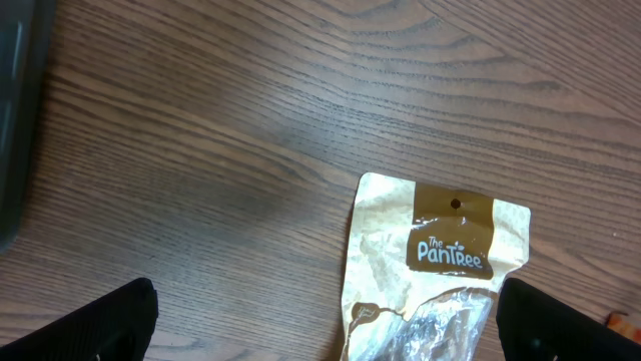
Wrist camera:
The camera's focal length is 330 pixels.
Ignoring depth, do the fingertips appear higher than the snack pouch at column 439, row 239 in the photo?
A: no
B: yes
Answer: A
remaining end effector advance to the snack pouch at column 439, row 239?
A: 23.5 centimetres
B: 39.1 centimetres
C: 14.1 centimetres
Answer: C
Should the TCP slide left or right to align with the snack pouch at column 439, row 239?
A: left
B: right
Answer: B
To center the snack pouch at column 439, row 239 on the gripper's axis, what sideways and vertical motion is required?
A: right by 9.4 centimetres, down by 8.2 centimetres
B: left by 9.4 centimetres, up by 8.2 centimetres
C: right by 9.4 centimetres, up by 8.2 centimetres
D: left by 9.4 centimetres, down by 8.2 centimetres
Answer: A
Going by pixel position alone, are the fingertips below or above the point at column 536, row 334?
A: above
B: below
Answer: A
